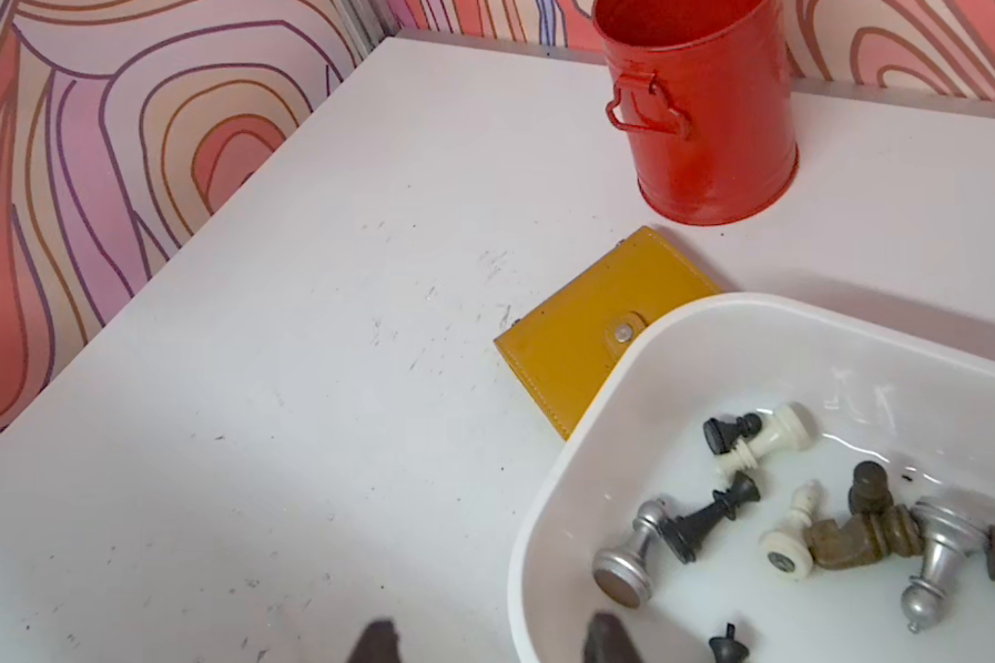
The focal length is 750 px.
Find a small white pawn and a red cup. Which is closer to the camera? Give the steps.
Small white pawn: at (788, 552), depth ~ 29.0 cm
Red cup: at (683, 12), depth ~ 43.6 cm
Compare the depths: 29.0 < 43.6
Closer: small white pawn
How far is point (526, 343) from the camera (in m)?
0.395
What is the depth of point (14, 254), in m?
0.576
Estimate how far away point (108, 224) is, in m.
0.623
